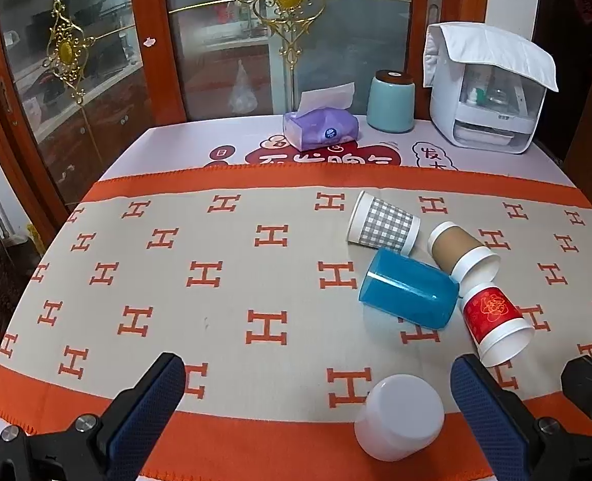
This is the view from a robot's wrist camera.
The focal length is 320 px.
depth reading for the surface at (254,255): 0.424 m.
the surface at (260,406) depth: 0.279 m.
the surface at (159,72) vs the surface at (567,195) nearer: The surface at (567,195).
